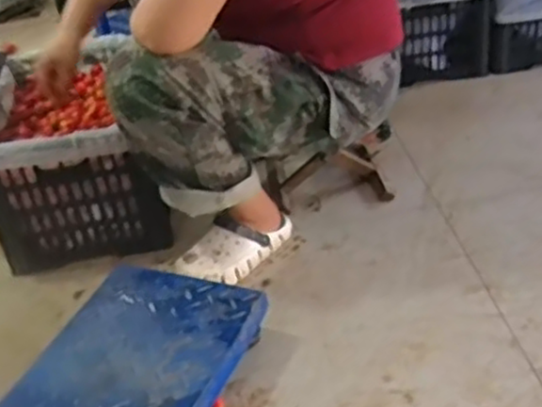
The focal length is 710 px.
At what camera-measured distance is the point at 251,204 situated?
1396 millimetres

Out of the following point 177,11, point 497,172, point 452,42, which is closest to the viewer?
point 177,11

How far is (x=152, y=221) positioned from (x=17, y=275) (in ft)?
0.921

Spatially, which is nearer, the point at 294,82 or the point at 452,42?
the point at 294,82

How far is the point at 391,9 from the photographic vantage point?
4.229 feet

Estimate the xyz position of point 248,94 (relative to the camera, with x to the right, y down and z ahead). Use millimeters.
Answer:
(-36, -177, 1179)

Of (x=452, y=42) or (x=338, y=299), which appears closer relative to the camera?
(x=338, y=299)

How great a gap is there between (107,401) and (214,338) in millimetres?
185

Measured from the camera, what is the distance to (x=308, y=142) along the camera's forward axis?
1279mm

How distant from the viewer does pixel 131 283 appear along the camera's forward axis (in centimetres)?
125.1

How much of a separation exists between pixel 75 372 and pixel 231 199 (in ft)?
1.334

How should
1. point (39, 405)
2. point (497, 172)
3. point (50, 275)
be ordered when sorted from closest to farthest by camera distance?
point (39, 405) < point (50, 275) < point (497, 172)

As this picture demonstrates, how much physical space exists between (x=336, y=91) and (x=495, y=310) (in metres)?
0.471

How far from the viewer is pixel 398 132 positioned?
5.555 ft

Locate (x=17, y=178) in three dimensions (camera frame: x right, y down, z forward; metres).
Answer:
(-0.467, -0.045, 1.344)

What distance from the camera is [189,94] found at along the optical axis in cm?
114.1

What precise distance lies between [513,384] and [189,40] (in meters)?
0.736

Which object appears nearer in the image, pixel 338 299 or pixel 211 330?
pixel 211 330

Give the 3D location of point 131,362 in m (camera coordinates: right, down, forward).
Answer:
(-0.215, 0.244, 1.102)

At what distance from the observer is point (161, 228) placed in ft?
4.801

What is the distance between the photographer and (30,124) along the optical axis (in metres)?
1.542

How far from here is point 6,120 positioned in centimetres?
159.8

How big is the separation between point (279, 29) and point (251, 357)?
0.544 m
